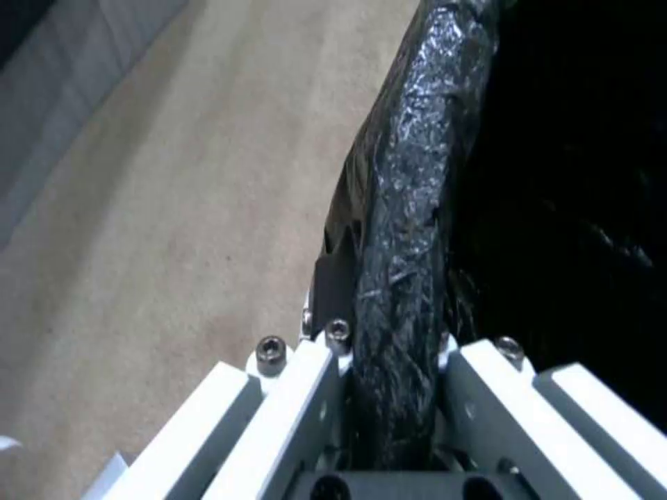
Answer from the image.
Q1. Which is the closer of the two, the spot at <399, 360> or the spot at <384, 57>?
A1. The spot at <399, 360>.

Q2. Which object lies further away from the lens, the spot at <163, 287> or the spot at <366, 69>?
A2. The spot at <366, 69>.

Q3. How far do you reckon the spot at <399, 360> is from the spot at <86, 123>? No need to be exact. Spell it out.
A3. Eighty centimetres.

Q4. quick check: the spot at <86, 123> or the spot at <61, 256> closer to cam?
A4. The spot at <61, 256>.

Q5. What is the depth value of the spot at <360, 21>? No need to be exact. Spell it out.
A5. Seventy-nine centimetres.

